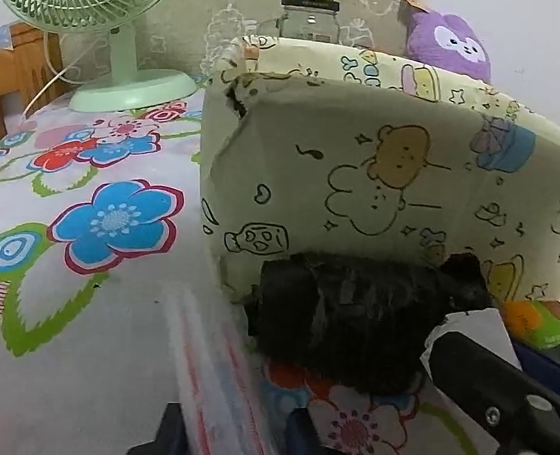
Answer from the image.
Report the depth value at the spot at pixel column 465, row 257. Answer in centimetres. 13.9cm
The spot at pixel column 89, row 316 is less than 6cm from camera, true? no
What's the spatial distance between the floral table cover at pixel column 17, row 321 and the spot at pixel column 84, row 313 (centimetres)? 3.6cm
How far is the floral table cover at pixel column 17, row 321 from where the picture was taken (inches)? 5.5in
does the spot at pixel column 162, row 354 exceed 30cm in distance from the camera no
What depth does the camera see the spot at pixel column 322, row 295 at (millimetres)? 121mm
